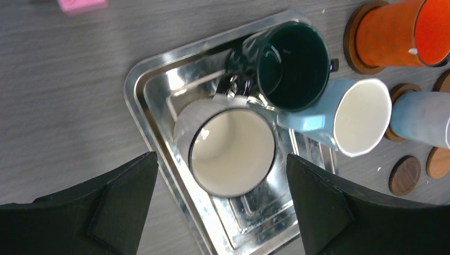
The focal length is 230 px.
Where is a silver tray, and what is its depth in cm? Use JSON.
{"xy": [244, 225], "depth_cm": 35.8}
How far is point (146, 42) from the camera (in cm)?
25.0
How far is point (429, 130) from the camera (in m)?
0.350
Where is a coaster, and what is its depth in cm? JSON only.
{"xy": [360, 67], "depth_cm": 35.7}
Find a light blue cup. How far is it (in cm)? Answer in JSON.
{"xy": [344, 121], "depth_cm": 27.1}
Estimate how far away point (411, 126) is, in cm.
37.5
